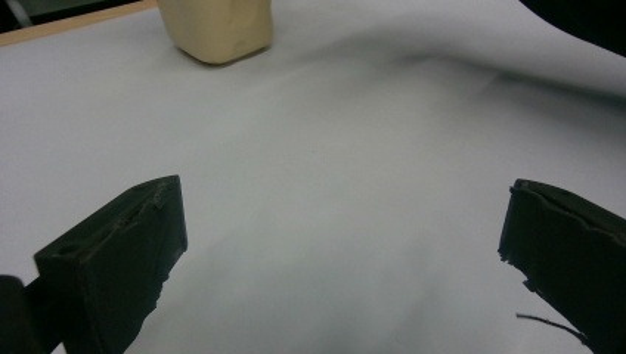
### The spot @ (217,28) is how far from the camera? Answer in mm. Just the number.
262

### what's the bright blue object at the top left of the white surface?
the object at the top left is actually tan or beige, not bright blue, and only its lower part is in view.

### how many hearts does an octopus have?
three hearts

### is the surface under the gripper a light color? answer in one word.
yes

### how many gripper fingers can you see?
two fingers

### How far into the scene is point (89,134), counting from the camera? Answer in mm. Just the number.
221

